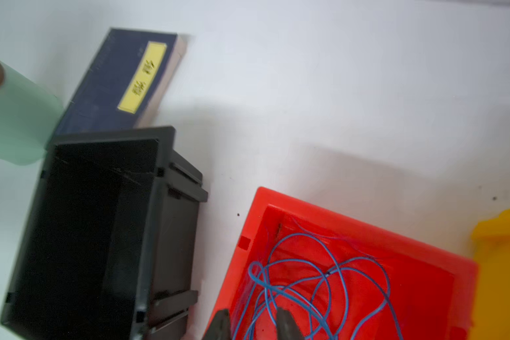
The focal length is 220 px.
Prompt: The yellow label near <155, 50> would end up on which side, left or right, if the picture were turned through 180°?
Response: Right.

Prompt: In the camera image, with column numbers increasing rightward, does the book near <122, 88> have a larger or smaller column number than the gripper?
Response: Smaller.

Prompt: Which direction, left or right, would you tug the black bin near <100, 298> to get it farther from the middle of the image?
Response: Left.

